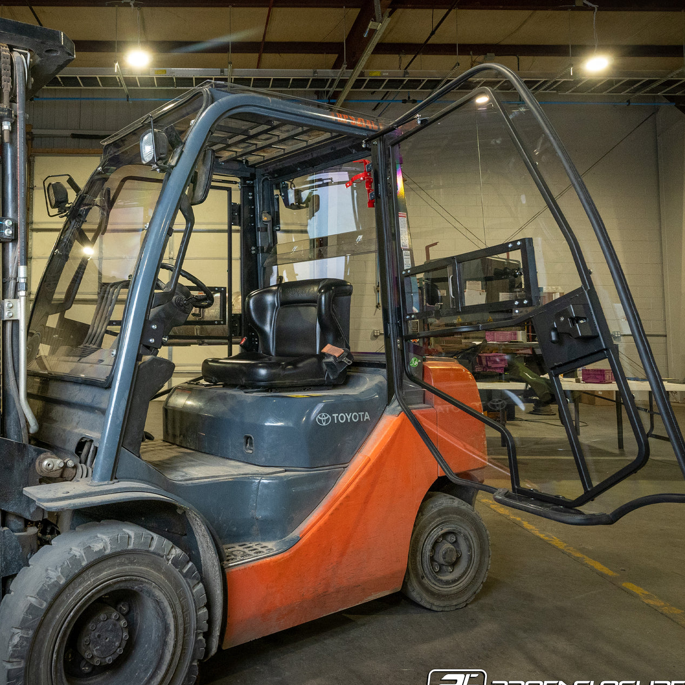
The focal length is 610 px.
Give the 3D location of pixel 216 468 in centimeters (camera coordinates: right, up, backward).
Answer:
(-59, -59, -282)

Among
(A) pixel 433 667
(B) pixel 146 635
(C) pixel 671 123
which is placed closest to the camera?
(B) pixel 146 635

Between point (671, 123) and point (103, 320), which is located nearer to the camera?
point (103, 320)

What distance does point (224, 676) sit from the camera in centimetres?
278

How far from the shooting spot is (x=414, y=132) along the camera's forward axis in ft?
10.1

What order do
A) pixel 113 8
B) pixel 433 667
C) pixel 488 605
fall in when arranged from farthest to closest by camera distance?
pixel 113 8
pixel 488 605
pixel 433 667

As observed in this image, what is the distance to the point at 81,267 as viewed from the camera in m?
3.19

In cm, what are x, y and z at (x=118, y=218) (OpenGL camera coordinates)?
(-116, 64, -316)

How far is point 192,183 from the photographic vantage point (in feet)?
8.34

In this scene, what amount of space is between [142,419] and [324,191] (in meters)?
1.82

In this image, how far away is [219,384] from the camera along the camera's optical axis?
11.2 ft

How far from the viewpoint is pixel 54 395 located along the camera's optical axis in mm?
2800

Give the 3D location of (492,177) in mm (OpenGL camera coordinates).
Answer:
(685, 754, -2816)

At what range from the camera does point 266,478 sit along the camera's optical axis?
8.98 feet

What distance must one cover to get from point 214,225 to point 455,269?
1666 millimetres

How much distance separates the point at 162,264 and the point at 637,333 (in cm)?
186

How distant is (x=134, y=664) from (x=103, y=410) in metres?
0.97

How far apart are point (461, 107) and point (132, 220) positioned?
170cm

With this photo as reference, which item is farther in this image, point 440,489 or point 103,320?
point 440,489

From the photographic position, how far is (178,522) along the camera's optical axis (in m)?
2.48

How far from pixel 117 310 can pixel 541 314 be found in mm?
1919

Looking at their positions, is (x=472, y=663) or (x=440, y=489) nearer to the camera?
(x=472, y=663)

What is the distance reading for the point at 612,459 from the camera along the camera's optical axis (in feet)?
7.87
